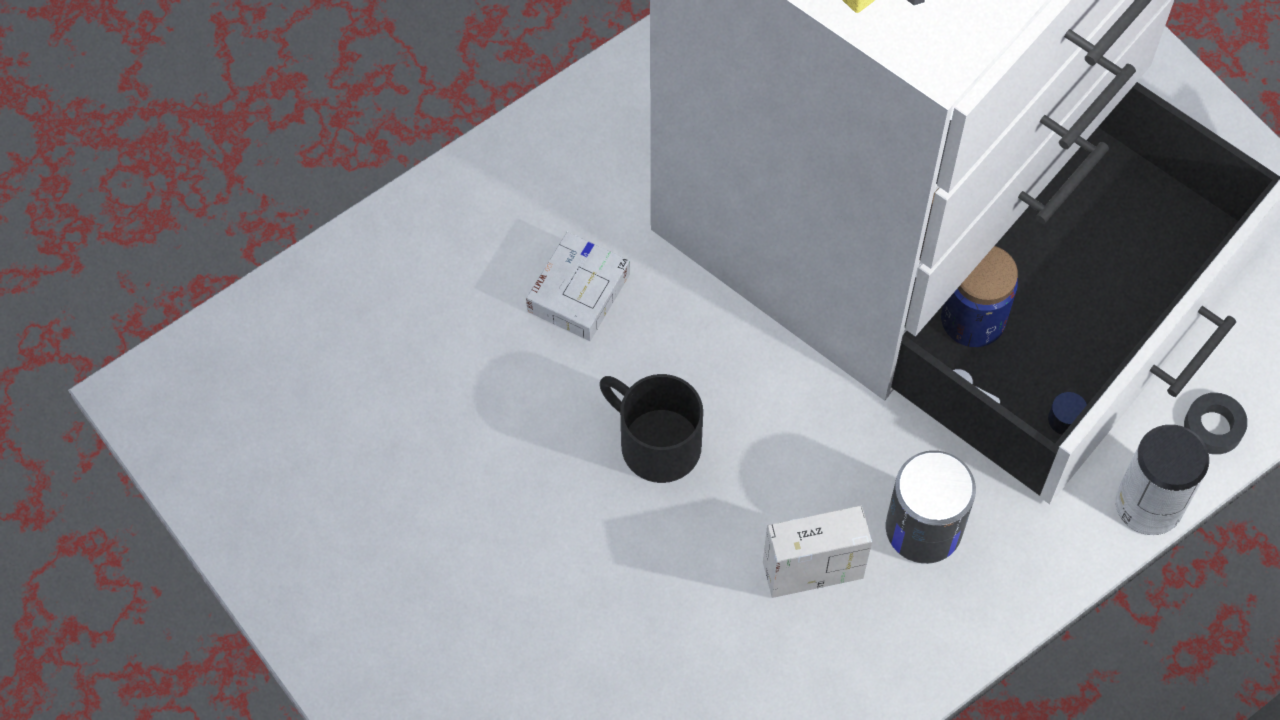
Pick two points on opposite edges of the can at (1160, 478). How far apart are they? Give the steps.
Physical size ~ 6.4 cm
Edge pixels: (1130, 463), (1193, 495)
Size in pixels = sqrt((1193 - 1130)**2 + (495 - 463)**2) = 71 px
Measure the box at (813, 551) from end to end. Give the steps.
Physical size ~ 10.6 cm
Edge pixels: (763, 562), (870, 540)
Size in pixels = sqrt((870 - 763)**2 + (562 - 540)**2) = 109 px
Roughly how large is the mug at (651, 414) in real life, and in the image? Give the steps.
Physical size ~ 10.3 cm
Edge pixels: (650, 375), (654, 481)
Size in pixels = sqrt((654 - 650)**2 + (481 - 375)**2) = 106 px
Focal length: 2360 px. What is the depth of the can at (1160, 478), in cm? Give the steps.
Depth = focal length * physical size / size in pixels = 2360 * 6.4 / 71 = 212.7 cm
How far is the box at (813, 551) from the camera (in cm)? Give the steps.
Depth = focal length * physical size / size in pixels = 2360 * 10.6 / 109 = 229.5 cm
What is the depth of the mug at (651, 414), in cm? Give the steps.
Depth = focal length * physical size / size in pixels = 2360 * 10.3 / 106 = 229.3 cm
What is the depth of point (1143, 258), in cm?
237.9
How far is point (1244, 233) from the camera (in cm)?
225.1
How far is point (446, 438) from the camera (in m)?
2.31
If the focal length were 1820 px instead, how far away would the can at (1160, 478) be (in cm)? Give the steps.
Depth = focal length * physical size / size in pixels = 1820 * 6.4 / 71 = 164.1 cm
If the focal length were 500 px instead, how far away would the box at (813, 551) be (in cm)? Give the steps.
Depth = focal length * physical size / size in pixels = 500 * 10.6 / 109 = 48.6 cm
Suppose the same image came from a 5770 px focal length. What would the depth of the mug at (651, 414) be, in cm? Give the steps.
Depth = focal length * physical size / size in pixels = 5770 * 10.3 / 106 = 560.7 cm
